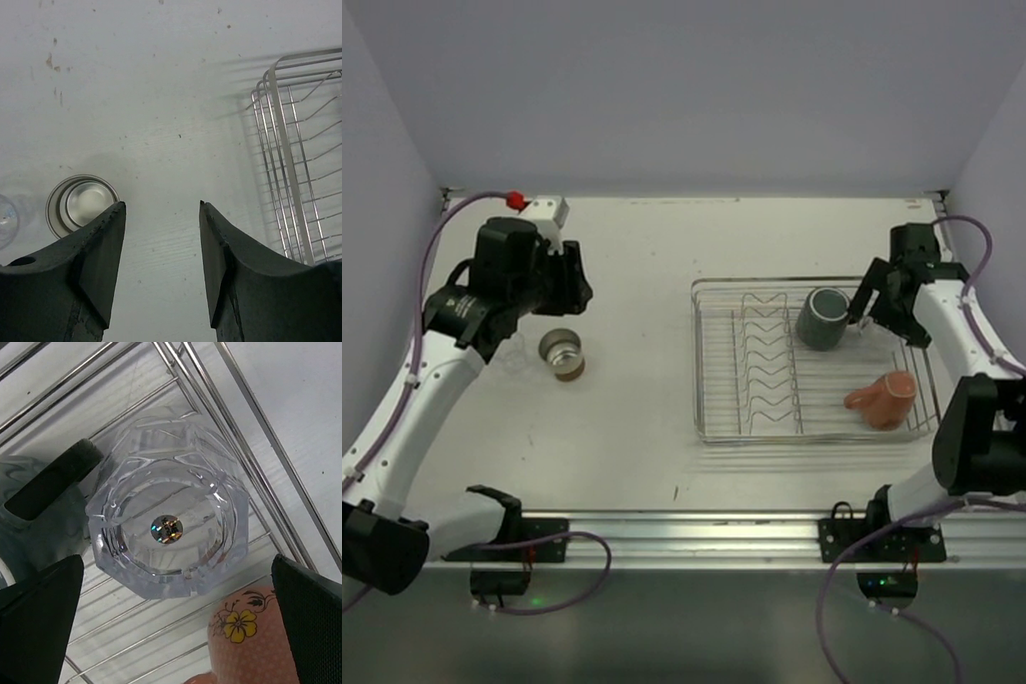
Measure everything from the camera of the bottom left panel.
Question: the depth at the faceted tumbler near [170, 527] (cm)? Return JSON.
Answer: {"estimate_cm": 13.0}

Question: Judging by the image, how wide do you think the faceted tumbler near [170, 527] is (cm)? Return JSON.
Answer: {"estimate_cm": 6.2}

